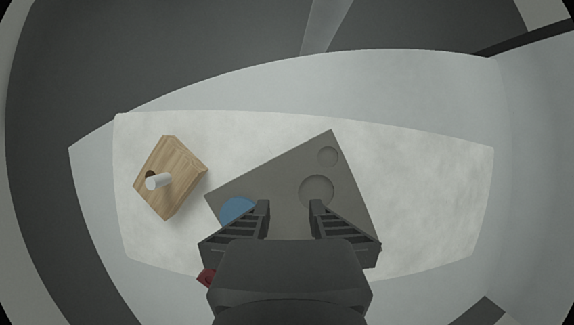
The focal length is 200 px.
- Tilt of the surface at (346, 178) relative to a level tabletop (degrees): 0 deg
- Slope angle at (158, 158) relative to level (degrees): 0 deg
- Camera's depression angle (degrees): 84 deg
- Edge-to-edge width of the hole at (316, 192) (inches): 1.7in
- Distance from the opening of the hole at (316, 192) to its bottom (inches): 0.2in
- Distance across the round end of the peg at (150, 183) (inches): 0.5in
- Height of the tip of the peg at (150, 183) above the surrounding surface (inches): 1.3in
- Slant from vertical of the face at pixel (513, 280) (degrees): 0 deg
